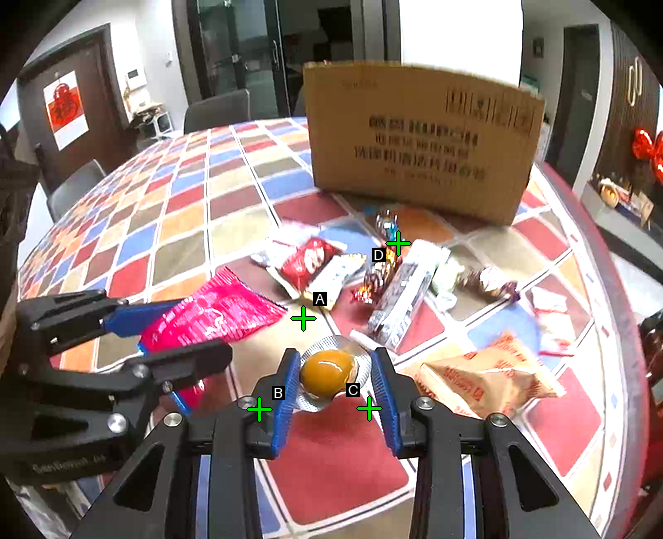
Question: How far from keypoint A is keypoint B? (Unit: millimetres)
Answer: 108 mm

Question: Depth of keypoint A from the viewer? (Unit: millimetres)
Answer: 176 mm

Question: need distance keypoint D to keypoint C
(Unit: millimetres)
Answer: 134 mm

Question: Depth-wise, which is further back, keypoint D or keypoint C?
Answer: Keypoint D

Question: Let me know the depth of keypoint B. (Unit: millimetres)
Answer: 70 mm

